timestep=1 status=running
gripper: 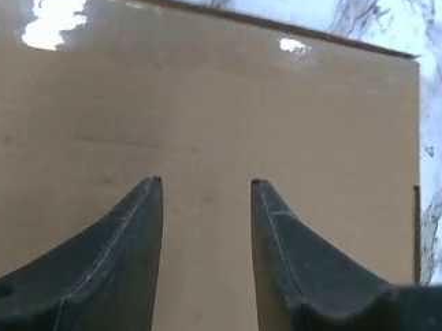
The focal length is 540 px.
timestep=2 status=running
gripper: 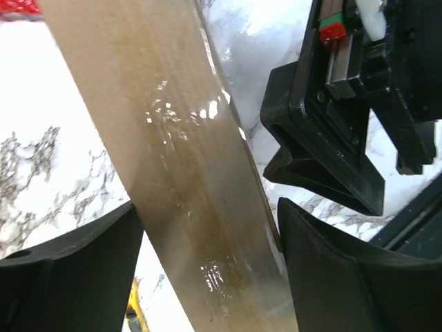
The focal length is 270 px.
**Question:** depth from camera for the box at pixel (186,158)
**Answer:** 0.121 m

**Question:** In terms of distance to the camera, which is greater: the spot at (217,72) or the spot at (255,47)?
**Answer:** the spot at (255,47)

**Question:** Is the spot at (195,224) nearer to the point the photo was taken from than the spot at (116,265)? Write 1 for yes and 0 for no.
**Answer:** 0

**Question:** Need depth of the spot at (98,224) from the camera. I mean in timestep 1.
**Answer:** 0.108 m

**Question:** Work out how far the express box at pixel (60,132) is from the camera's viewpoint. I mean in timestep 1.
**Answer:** 0.189 m

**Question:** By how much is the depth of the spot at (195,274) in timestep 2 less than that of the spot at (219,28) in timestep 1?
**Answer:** 0.082 m

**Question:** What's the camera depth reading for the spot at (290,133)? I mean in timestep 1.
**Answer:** 0.226 m

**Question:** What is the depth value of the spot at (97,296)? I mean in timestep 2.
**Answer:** 0.091 m

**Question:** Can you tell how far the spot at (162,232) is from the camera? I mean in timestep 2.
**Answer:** 0.129 m

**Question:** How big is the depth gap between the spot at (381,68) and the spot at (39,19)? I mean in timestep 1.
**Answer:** 0.061 m

